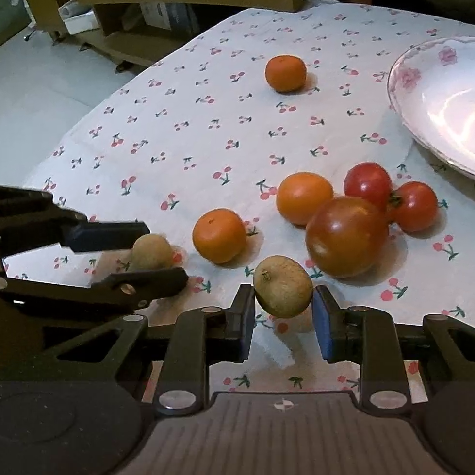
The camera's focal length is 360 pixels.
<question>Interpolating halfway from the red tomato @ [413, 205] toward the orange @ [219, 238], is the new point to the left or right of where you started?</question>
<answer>Left</answer>
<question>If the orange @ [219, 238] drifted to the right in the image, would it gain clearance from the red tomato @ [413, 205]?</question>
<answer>No</answer>
